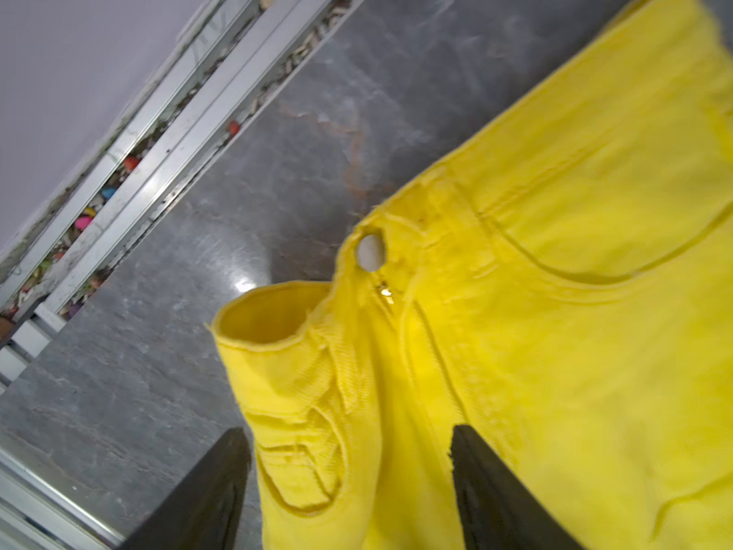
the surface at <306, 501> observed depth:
12.2 centimeters.
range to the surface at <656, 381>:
17.3 centimeters.
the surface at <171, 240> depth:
16.0 centimeters.
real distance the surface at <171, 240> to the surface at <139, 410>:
11.4 centimeters.
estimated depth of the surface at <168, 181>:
16.7 centimeters.
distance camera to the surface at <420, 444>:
18.1 centimeters.
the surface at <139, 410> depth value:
19.2 centimeters.
